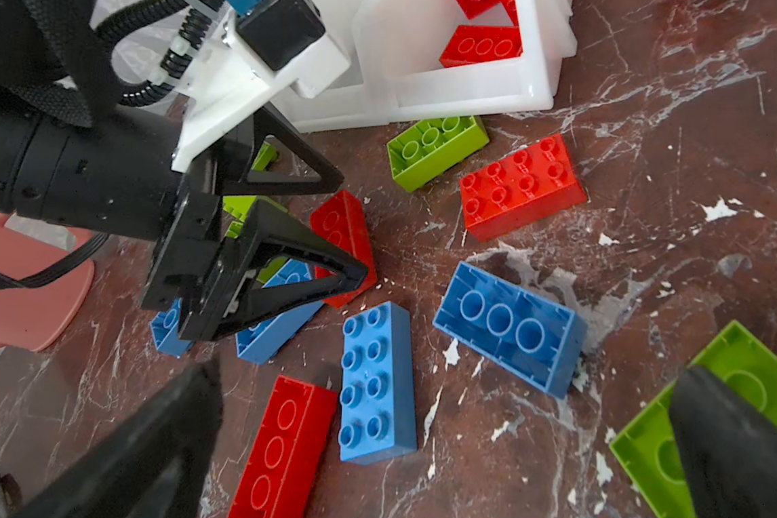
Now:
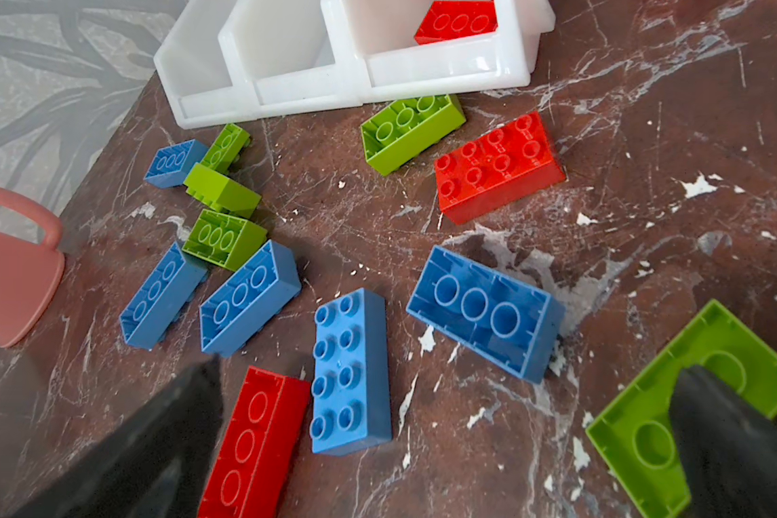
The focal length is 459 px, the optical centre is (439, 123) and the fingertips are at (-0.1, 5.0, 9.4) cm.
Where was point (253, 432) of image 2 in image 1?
[283, 439]
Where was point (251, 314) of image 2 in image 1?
[281, 324]
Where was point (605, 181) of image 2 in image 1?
[627, 203]
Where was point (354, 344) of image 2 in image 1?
[382, 355]
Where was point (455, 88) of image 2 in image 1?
[480, 110]
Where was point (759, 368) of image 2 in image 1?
out of view
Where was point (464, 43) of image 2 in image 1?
[489, 66]
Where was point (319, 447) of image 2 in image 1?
[347, 455]
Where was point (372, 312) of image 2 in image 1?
[399, 325]
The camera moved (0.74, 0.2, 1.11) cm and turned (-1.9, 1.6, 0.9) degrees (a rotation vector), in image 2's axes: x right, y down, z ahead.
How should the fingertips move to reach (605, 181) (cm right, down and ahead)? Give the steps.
In image 1: (627, 203)
Lens distortion: small
With the camera's turn undone = (627, 203) rotated by (1.9, -1.6, -0.9) degrees = (612, 184)
Disparity in x = 612 - 605 = 7 px, too small to triangulate
Depth by eye ~ 22.0 cm
Right of the camera ~ 8.0 cm
Down from the camera ~ 2.6 cm
From the fingertips = (right, down, depth) - fingertips = (8.0, 2.6, 22.0) - (-0.1, 5.0, 9.4) = (8.1, -2.4, 12.6) cm
Between the fingers? no
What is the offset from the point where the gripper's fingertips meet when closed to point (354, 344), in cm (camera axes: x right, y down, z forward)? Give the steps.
In image 1: (382, 355)
Lens distortion: small
With the camera's turn undone = (382, 355) rotated by (1.9, -1.6, -0.9) degrees = (373, 338)
Disparity in x = 373 - 354 = 19 px
Pixels from centre = 373 - 439 = -66 px
Depth = (focal length * move right - pixels from centre * move ahead) / disparity = (459 * 0.74 - (-66) * 1.11) / 19 = (339.66 - (-73.26)) / 19 = 412.92 / 19 = 21.7 cm
Right of the camera ~ -4.0 cm
Down from the camera ~ 9.8 cm
From the fingertips = (right, down, depth) - fingertips = (-4.0, 9.8, 21.7) - (-0.1, 5.0, 9.4) = (-3.9, 4.8, 12.3) cm
Between the fingers? no
